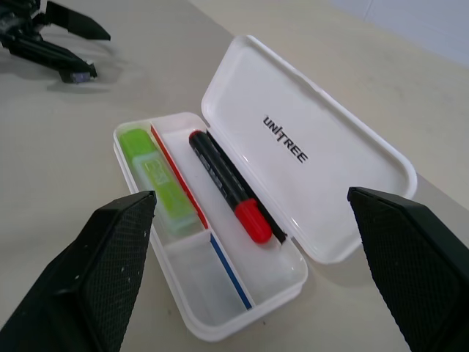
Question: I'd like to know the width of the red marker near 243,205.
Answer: 17 millimetres.

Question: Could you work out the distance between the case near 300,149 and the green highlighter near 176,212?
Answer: 99 millimetres.

